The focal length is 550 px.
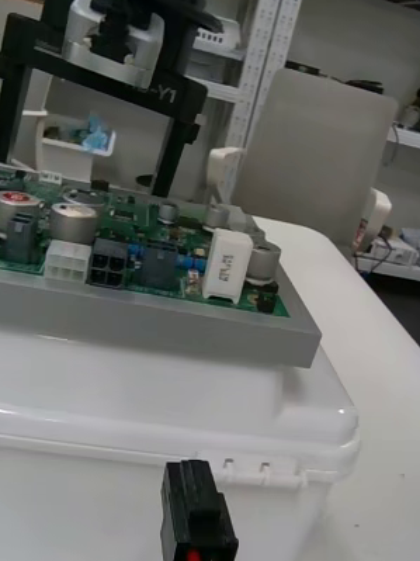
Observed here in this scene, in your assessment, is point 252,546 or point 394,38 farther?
point 394,38

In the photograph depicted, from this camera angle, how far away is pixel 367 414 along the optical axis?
0.446 metres

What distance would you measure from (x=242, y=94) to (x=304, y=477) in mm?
2558

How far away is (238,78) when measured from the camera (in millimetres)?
2623

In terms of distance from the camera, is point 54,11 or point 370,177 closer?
point 54,11

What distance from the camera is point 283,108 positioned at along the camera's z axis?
187.6cm

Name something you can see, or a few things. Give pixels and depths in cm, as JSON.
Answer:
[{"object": "black plug", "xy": [195, 522], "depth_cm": 11.0}, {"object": "board", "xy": [99, 270], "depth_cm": 19.4}]

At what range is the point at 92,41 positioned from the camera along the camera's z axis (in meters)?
0.232

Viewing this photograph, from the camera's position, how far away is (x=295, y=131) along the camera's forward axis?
1841mm

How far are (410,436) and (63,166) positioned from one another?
231.5 cm

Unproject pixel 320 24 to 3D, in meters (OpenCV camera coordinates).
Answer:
(0.556, -1.269, 2.868)

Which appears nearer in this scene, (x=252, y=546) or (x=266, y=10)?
(x=252, y=546)

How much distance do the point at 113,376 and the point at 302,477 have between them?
0.280ft

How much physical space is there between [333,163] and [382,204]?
0.242 meters

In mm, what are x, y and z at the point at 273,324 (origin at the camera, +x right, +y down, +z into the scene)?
(23, 16, 196)

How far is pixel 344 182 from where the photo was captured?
6.030 feet

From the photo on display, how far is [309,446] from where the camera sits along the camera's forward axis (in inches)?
8.46

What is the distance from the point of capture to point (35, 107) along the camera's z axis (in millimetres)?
1789
